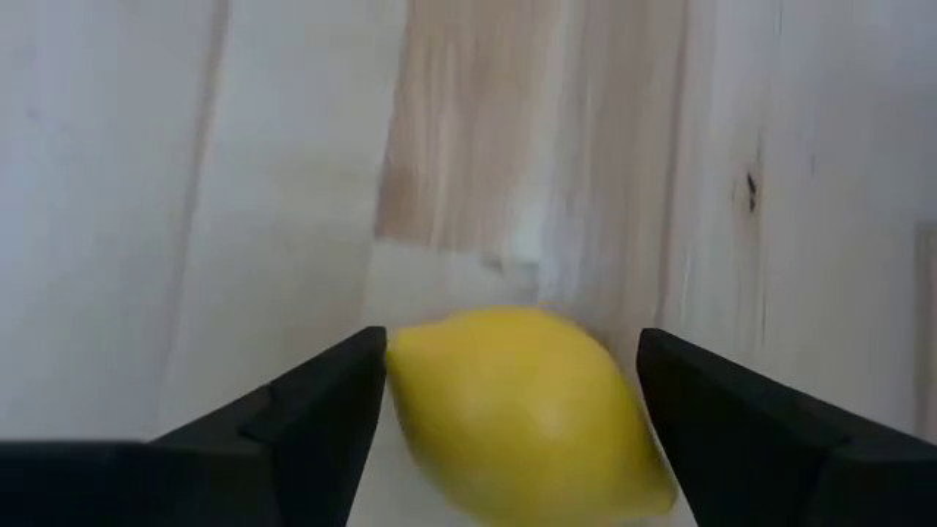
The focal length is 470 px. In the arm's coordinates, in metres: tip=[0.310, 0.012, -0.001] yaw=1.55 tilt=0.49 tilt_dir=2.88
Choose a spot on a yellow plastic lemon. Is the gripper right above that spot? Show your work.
Yellow plastic lemon: pixel (516, 413)
Where the gripper would land: (514, 346)
Gap right in the picture ≈ -0.005 m
Gap up in the picture ≈ -0.012 m
Picture right, in the arm's axes = (cos(yaw), sin(yaw)) = (cos(1.55), sin(1.55)) = (0.021, 1.000)
Picture up, in the arm's axes = (-sin(yaw), cos(yaw)) = (-1.000, 0.021)
Move = gap right × picture right + gap up × picture up = -0.005 × (0.021, 1.000) + (-0.012) × (-1.000, 0.021) = (0.012, -0.005) m
Target = tip + move = (0.310, 0.012) + (0.012, -0.005) = (0.322, 0.007) m
Length of the move = √(0.012² + (-0.005)²) = 0.013 m
Lined up (within 0.02 m)? 0.013 < 0.02, so yes
